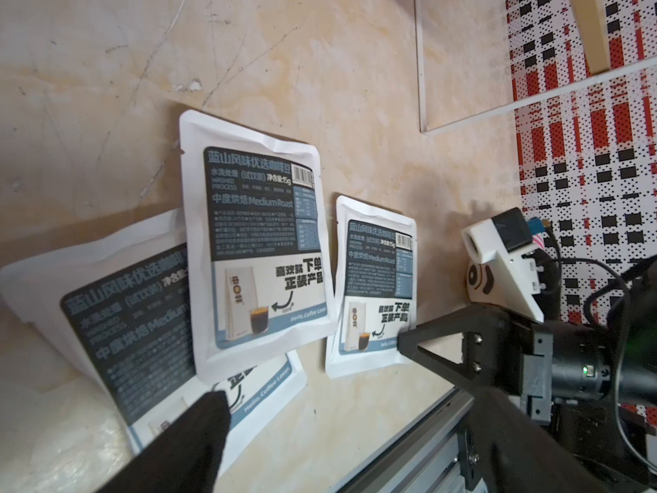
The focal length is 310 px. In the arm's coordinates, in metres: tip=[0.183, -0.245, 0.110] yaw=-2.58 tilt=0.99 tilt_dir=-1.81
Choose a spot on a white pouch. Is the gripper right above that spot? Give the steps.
White pouch: at (253, 197)
Spot straight below the gripper: (228, 361)
Gap right in the picture ≈ 0.010 m
Gap up in the picture ≈ 0.079 m
Picture right, in the arm's axes = (cos(yaw), sin(yaw)) = (cos(-2.58), sin(-2.58)) = (-0.846, -0.533)
Picture up, in the arm's axes = (-sin(yaw), cos(yaw)) = (0.533, -0.846)
Move = gap right * picture right + gap up * picture up = 0.010 * (-0.846, -0.533) + 0.079 * (0.533, -0.846) = (0.034, -0.072) m
New position = tip + move = (0.183, -0.245) + (0.034, -0.072) = (0.217, -0.317) m
Distance to move = sqrt(0.034^2 + (-0.072)^2) = 0.080 m
Lined up (within 0.02 m)? 0.080 >= 0.02, so no
